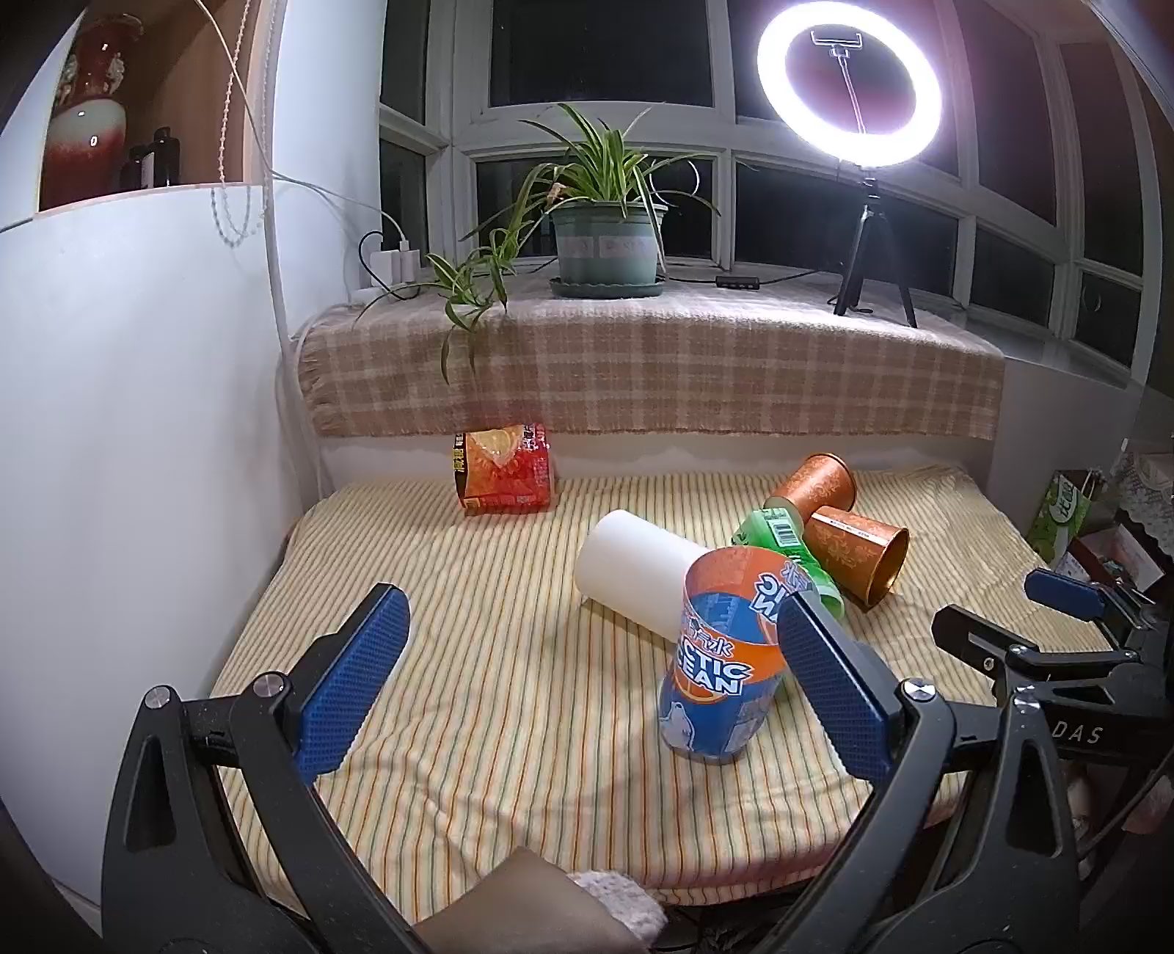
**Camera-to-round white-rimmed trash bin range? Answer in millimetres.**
round white-rimmed trash bin not visible

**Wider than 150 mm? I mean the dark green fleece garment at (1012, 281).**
can't see any dark green fleece garment

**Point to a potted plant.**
(606, 235)

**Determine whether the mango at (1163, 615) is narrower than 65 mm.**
not in the image

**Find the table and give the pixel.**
(470, 661)

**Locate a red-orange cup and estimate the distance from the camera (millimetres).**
(507, 470), 426 mm

